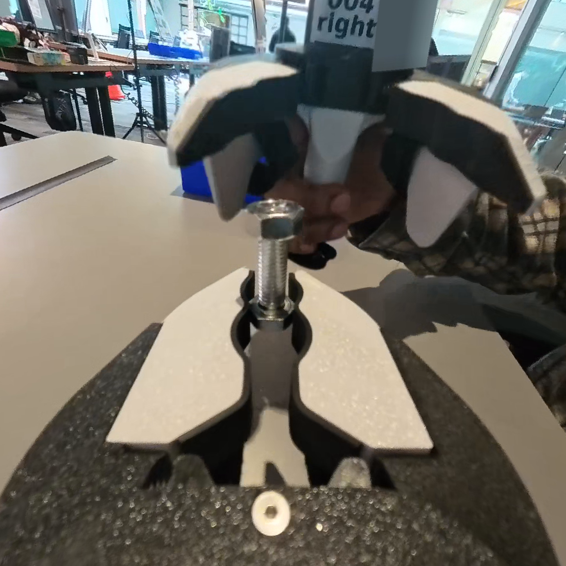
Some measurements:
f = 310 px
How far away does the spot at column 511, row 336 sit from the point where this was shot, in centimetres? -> 42.0cm
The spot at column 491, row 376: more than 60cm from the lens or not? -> no
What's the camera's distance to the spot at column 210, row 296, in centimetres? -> 10.6cm
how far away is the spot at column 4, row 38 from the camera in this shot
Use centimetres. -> 172.7cm
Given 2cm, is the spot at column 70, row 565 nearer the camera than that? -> no
